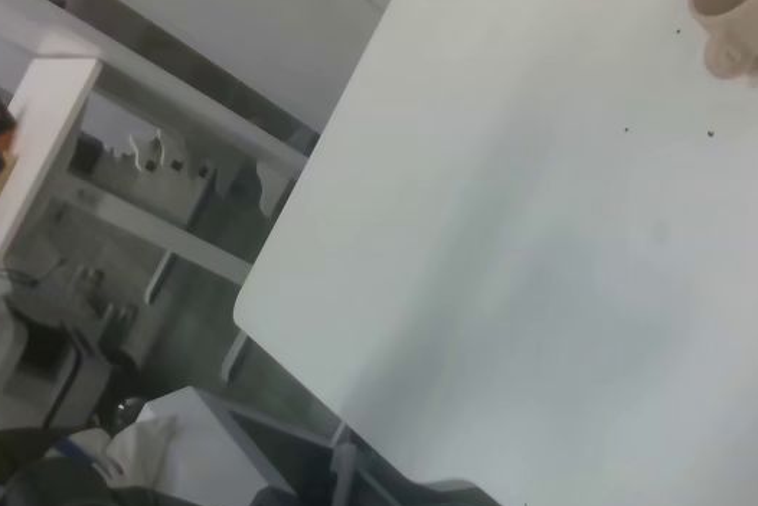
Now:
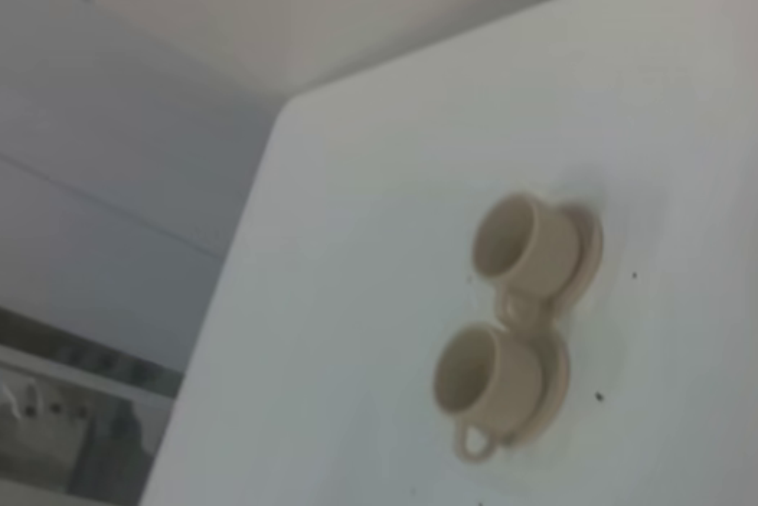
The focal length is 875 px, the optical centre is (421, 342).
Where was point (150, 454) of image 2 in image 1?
[266, 217]
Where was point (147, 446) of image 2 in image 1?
[264, 207]
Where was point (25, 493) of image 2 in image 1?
[148, 223]
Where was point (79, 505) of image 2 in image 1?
[195, 246]
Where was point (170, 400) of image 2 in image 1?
[298, 160]
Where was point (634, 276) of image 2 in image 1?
out of view
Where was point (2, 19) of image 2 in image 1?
out of view
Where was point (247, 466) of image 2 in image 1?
[428, 127]
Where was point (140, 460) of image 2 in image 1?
[255, 221]
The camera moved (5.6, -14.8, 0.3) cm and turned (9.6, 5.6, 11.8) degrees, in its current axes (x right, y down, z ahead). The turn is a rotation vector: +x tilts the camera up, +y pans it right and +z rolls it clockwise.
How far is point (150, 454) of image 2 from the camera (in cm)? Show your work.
In image 1: (266, 217)
Lens distortion: small
Without the rotation = (266, 217) rotated by (-9.6, -5.6, -11.8) degrees = (170, 406)
Disparity in y = 406 - 454 = -48 px
Pixels from centre = 406 - 342 = 64 px
Depth = (focal length * move down - pixels from centre * move ahead) / disparity = (875 * (-14.8) - 64 * 0.3) / (-48) = (-12950 - 19.2) / (-48) = -12969.2 / (-48) = 270.2 cm
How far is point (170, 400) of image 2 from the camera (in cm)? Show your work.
In image 1: (298, 160)
Lens distortion: small
Without the rotation = (298, 160) rotated by (-9.6, -5.6, -11.8) degrees = (193, 344)
Disparity in y = 344 - 400 = -56 px
Pixels from centre = 344 - 342 = 2 px
Depth = (focal length * move down - pixels from centre * move ahead) / disparity = (875 * (-14.8) - 2 * 0.3) / (-56) = (-12950 - 0.6) / (-56) = -12950.6 / (-56) = 231.3 cm
